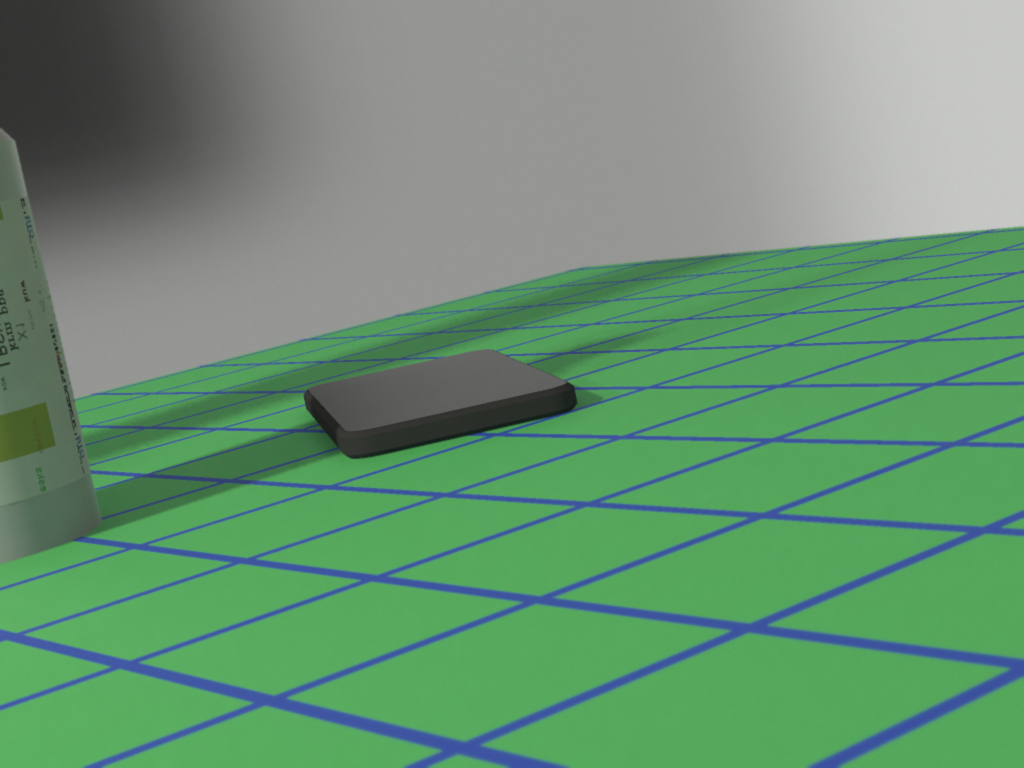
- Depth order question: does pixel (339, 369) come after the phone near (435, 402) going away from the camera?
= yes
- Would you say pixel (500, 379) is behind pixel (179, 688), depth-wise, from the camera's view?
= yes
- What's the distance between pixel (500, 379) and the phone near (435, 402)? Give it in m. Number only.
= 0.032
